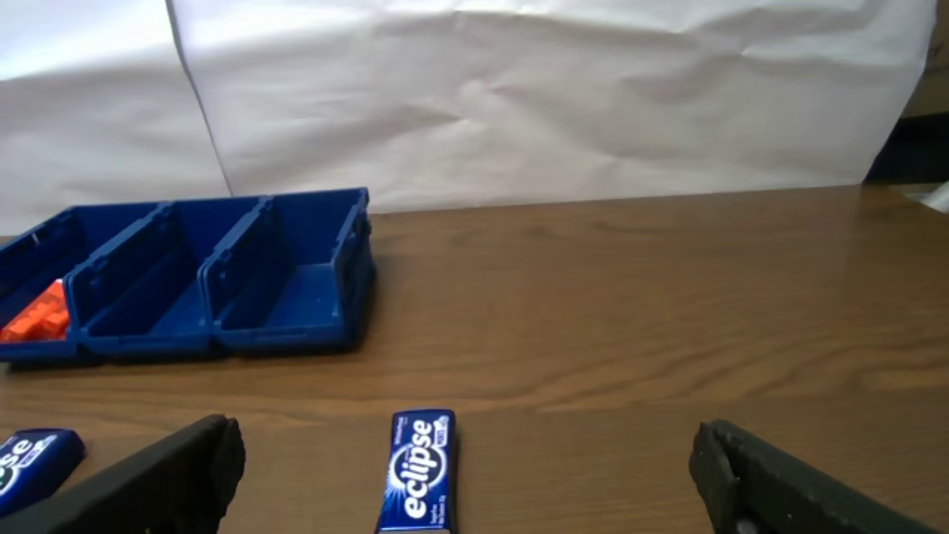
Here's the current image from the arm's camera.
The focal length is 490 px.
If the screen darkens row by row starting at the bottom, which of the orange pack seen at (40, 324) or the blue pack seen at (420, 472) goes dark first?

the blue pack

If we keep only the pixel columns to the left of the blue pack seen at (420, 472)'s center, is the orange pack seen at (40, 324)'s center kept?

yes

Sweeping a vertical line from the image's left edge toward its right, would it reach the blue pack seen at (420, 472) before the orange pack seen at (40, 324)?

no

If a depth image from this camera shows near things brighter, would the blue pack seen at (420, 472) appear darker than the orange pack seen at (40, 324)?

no

